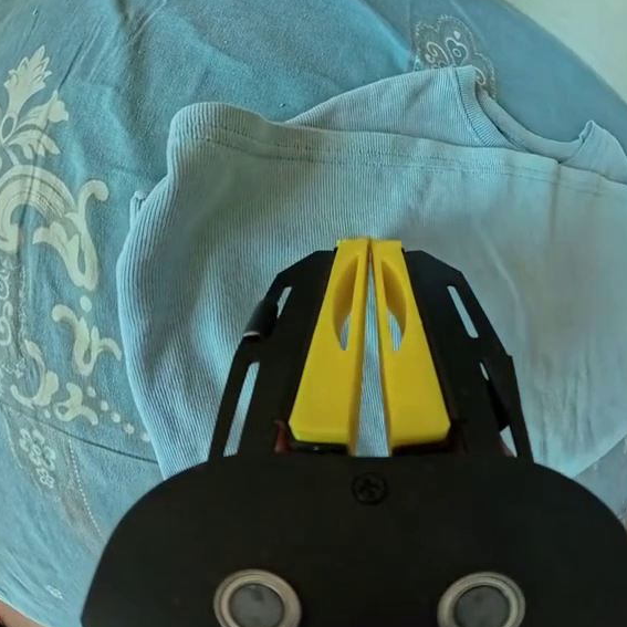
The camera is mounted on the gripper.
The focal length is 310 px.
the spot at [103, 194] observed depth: 10.3 in
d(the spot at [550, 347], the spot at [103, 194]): 22.7 in
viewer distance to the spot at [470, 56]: 12.0 in
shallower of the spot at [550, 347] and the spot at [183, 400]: the spot at [183, 400]
